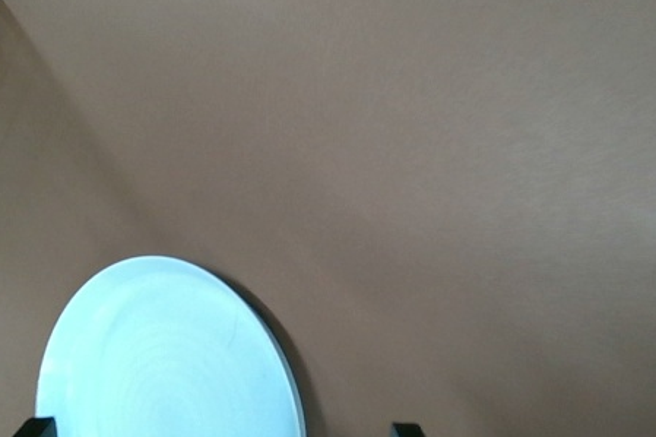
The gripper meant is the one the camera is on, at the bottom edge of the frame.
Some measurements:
How far do the fingertips need to slide left or right to match up with the light blue plate at (x=167, y=388)? -> 0.042 m to the left
How far to go forward till I'm level with the light blue plate at (x=167, y=388)? -> 0.142 m
